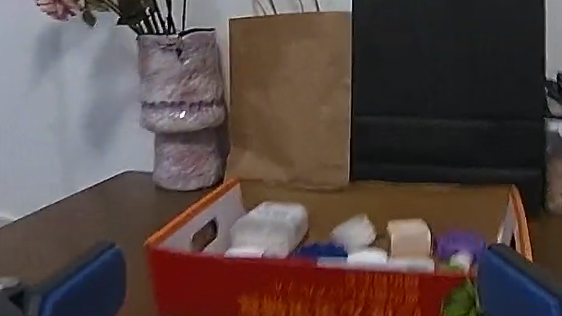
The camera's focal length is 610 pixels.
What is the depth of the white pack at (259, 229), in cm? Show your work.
Physical size ≈ 8.3 cm
Edge pixels: (232, 228), (307, 231)
Size in pixels = √((307 - 232)² + (231 - 228)²) = 75 px
Depth = focal length × physical size / size in pixels = 610 × 8.3 / 75 = 67.5 cm
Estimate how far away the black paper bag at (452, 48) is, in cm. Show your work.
Physical size ≈ 24.7 cm
Edge pixels: (352, 47), (544, 49)
Size in pixels = √((544 - 352)² + (49 - 47)²) = 192 px
Depth = focal length × physical size / size in pixels = 610 × 24.7 / 192 = 78.5 cm
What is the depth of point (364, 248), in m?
0.64
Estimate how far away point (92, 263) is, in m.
0.11
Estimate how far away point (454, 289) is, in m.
0.45
